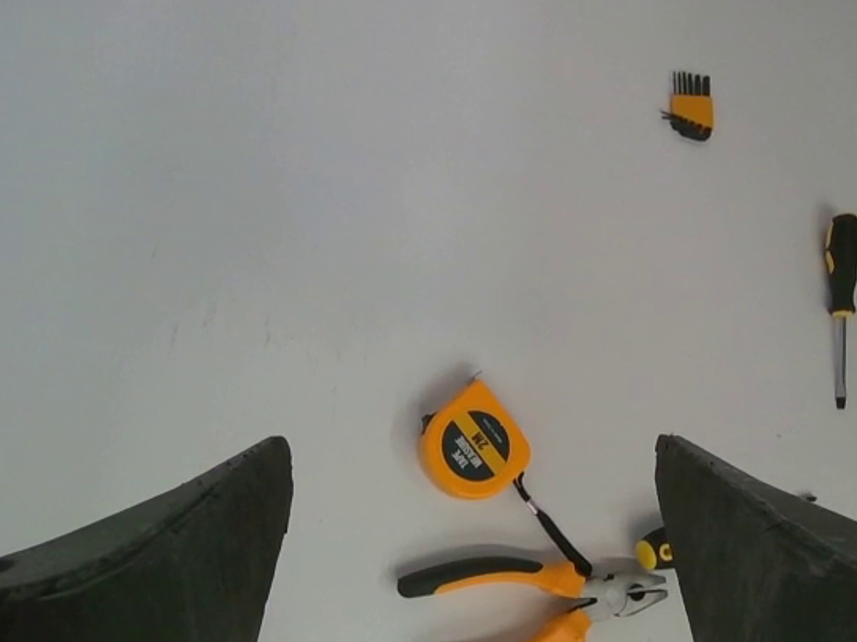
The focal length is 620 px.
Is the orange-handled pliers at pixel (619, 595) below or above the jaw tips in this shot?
below
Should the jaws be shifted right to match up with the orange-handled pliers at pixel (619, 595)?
yes
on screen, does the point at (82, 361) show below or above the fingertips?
above
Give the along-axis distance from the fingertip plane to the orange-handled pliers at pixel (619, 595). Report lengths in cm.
5.2 centimetres
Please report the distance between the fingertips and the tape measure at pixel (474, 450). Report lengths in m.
0.205 metres
